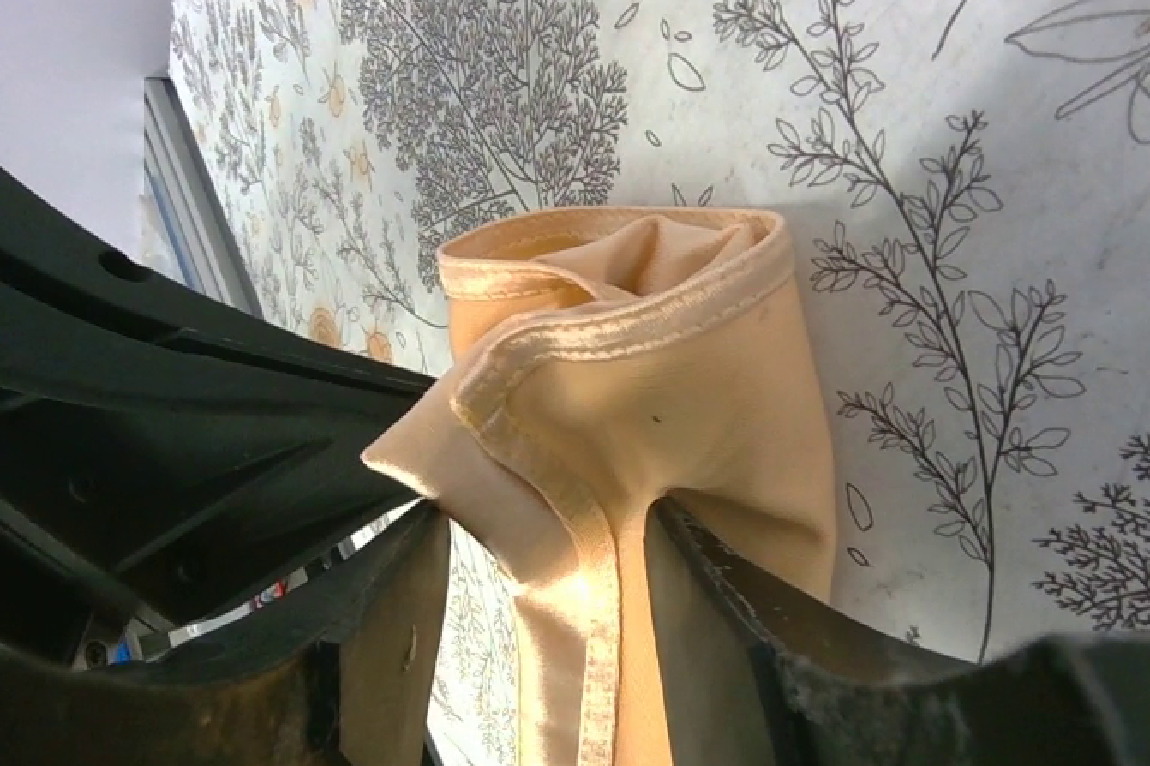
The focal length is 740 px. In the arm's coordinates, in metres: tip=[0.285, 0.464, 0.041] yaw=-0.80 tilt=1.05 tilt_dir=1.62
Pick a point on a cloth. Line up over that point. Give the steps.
Cloth: pixel (626, 394)
Spot straight below the gripper: (546, 510)
Offset right in the image ≈ 0.022 m
Offset up in the image ≈ 0.028 m
Image right, in the arm's axes = (cos(yaw), sin(yaw)) = (cos(-0.80), sin(-0.80)) = (0.697, -0.717)
Image up, in the arm's axes = (-sin(yaw), cos(yaw)) = (0.717, 0.697)
Move = offset right × image right + offset up × image up = 0.022 × (0.697, -0.717) + 0.028 × (0.717, 0.697) = (0.035, 0.004) m
New position = tip + move = (0.285, 0.464) + (0.035, 0.004) = (0.320, 0.468) m
Distance to move = √(0.035² + 0.004²) = 0.035 m
Lined up already (within 0.02 m)? 0.035 ≥ 0.02, so no
